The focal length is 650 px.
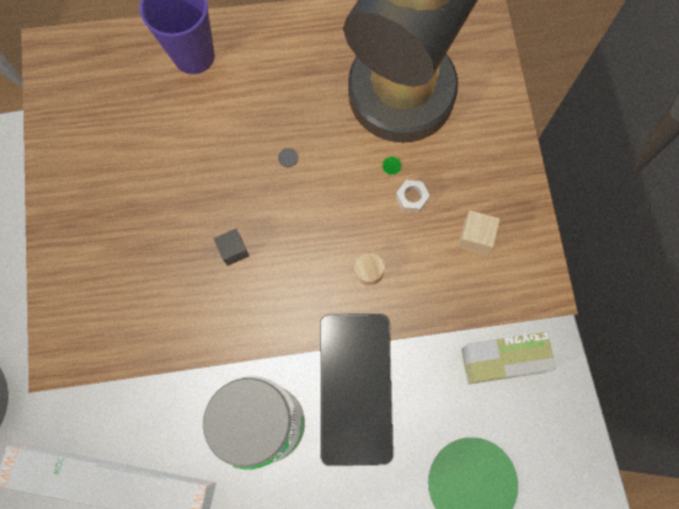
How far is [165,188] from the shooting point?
0.753 m

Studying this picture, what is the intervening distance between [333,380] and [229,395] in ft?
0.534

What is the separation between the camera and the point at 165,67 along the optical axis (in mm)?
795

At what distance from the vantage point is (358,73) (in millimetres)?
749

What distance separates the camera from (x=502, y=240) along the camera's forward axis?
72.9 cm

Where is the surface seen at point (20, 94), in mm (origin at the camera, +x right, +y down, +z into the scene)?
(-788, -397, 1652)

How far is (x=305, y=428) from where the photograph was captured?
0.678 meters

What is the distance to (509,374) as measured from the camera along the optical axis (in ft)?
2.119

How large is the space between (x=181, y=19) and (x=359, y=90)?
226 millimetres

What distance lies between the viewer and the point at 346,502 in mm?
658

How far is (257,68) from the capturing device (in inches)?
31.20

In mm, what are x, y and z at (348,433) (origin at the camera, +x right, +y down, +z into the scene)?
(10, 186, 668)

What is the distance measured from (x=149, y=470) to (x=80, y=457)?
0.221ft

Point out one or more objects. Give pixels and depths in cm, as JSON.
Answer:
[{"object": "cylinder", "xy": [369, 268], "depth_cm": 69.9}, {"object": "cube", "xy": [479, 232], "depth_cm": 69.6}, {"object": "coaster", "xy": [472, 485], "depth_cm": 65.5}, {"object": "nut", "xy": [416, 188], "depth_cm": 73.7}]
